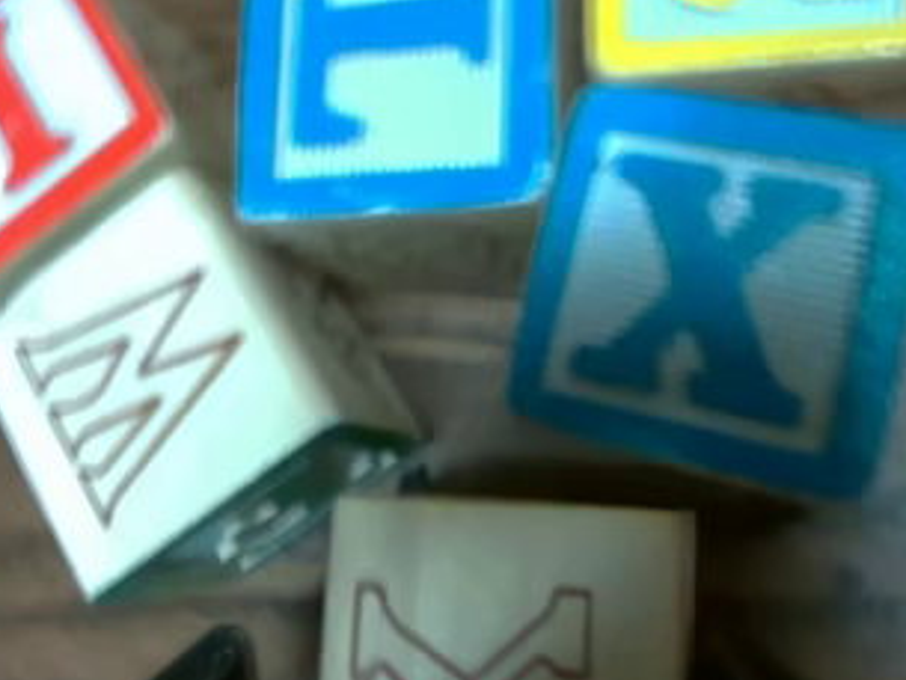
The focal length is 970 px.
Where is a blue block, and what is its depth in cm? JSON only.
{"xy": [399, 54], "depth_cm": 8.7}
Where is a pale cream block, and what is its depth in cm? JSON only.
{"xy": [194, 396], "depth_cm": 8.7}
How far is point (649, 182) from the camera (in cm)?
7.9
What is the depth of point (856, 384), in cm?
7.3
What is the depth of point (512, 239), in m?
0.090
